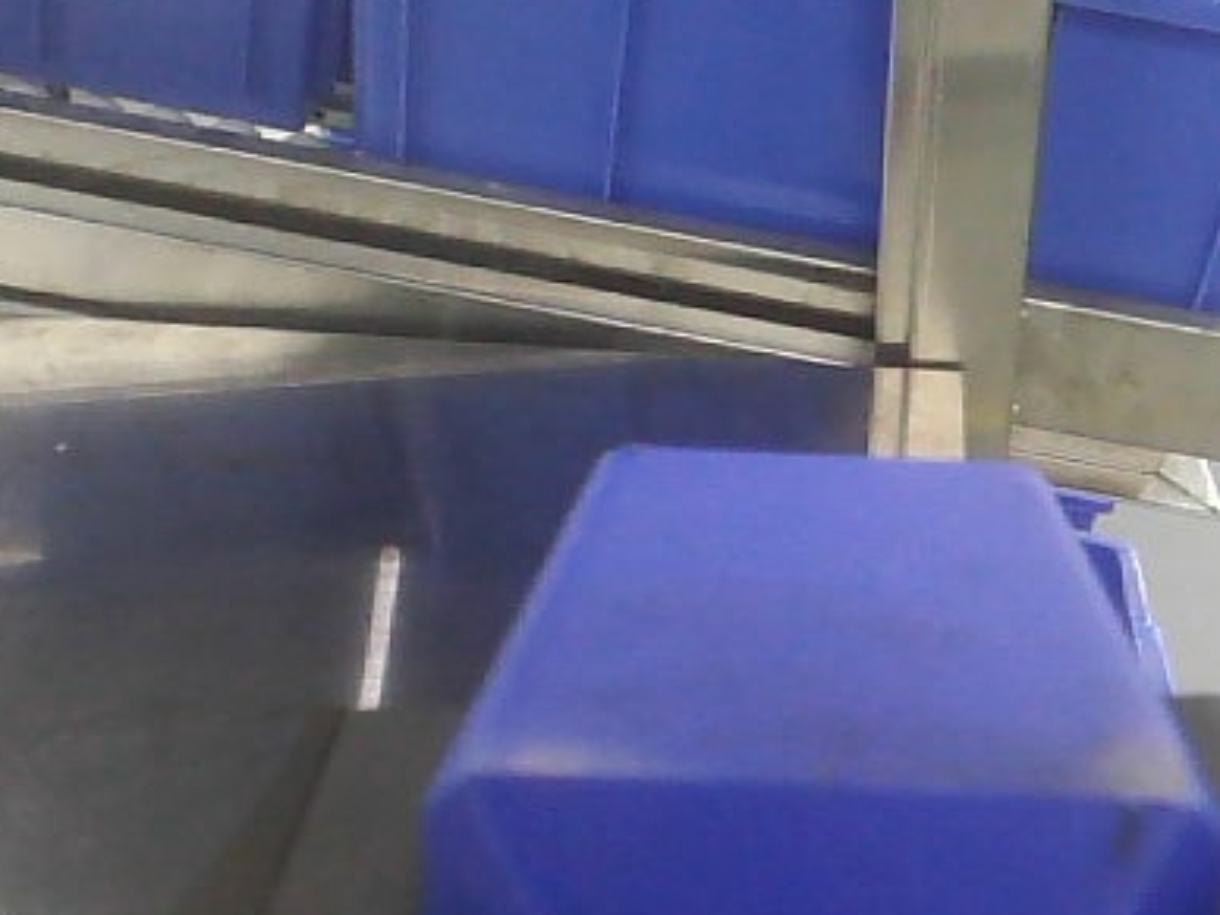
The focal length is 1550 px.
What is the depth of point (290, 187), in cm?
72.9
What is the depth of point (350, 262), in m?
0.72
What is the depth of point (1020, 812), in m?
0.08
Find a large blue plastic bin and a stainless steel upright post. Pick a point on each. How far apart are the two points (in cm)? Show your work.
Large blue plastic bin: at (746, 23), depth ≈ 70.8 cm
Stainless steel upright post: at (970, 58), depth ≈ 63.9 cm
Offset in the image plane ≈ 9.9 cm
Depth offset = 70.8 - 63.9 = 6.9 cm
Distance = √(offset in the image plane² + depth offset²) = √(9.9² + 6.9²) = 12.1 cm
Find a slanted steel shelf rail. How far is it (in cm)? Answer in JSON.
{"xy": [432, 234], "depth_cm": 73.4}
